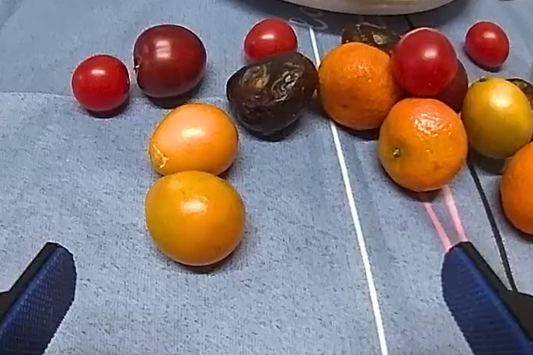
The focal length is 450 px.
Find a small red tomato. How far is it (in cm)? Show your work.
Position in the image: (423, 56)
Edges: (404, 36), (443, 89)
Size in the image = √((443 - 404)² + (89 - 36)²) = 66 px
Real size ≈ 2.9 cm
Distance from the camera = focal length · real size / size in the image = 450 · 2.9 / 66 = 19.8 cm
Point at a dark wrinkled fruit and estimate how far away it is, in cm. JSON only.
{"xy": [270, 92], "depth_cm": 20.9}
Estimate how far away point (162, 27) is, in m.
0.227
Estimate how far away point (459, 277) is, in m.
0.099
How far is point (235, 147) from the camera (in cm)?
19.7
